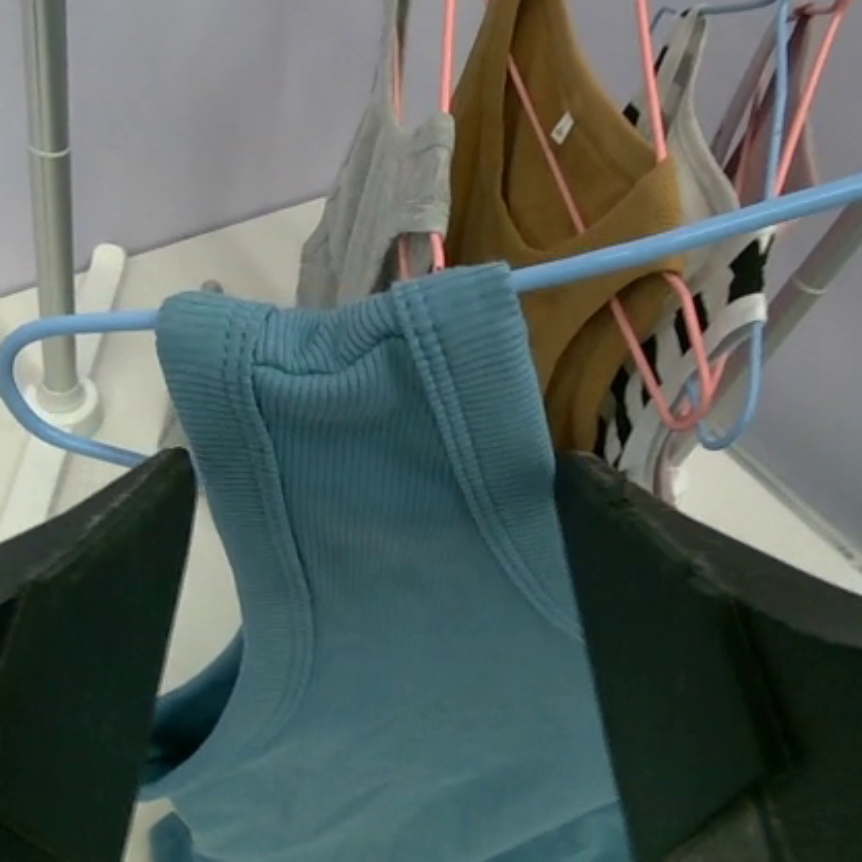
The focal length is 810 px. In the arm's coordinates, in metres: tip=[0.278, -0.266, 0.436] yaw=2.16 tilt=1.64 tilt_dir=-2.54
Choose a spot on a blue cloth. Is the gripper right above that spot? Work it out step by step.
Blue cloth: pixel (395, 712)
Where the gripper would land: (341, 585)
Error right in the picture ≈ 0.024 m
Error up in the picture ≈ -0.007 m
Picture right, in the arm's axes = (cos(yaw), sin(yaw)) = (cos(2.16), sin(2.16)) = (-0.556, 0.831)
Picture up, in the arm's axes = (-sin(yaw), cos(yaw)) = (-0.831, -0.556)
Move = error right * picture right + error up * picture up = 0.024 * (-0.556, 0.831) + (-0.007) * (-0.831, -0.556) = (-0.008, 0.024) m
Goal = tip + move = (0.278, -0.266) + (-0.008, 0.024) = (0.270, -0.242) m
Length of the move = sqrt((-0.008)^2 + 0.024^2) = 0.025 m
Lined up (within 0.02 m)? 0.025 >= 0.02, so no
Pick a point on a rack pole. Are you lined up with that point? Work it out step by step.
Rack pole: pixel (50, 230)
Where the gripper would land: (341, 585)
Error right in the picture ≈ -0.166 m
Error up in the picture ≈ 0.319 m
Picture right, in the arm's axes = (cos(yaw), sin(yaw)) = (cos(2.16), sin(2.16)) = (-0.556, 0.831)
Picture up, in the arm's axes = (-sin(yaw), cos(yaw)) = (-0.831, -0.556)
Move = error right * picture right + error up * picture up = -0.166 * (-0.556, 0.831) + 0.319 * (-0.831, -0.556) = (-0.173, -0.315) m
Goal = tip + move = (0.278, -0.266) + (-0.173, -0.315) = (0.105, -0.581) m
Length of the move = sqrt((-0.173)^2 + (-0.315)^2) = 0.359 m
Lined up (within 0.02 m)? 0.359 >= 0.02, so no
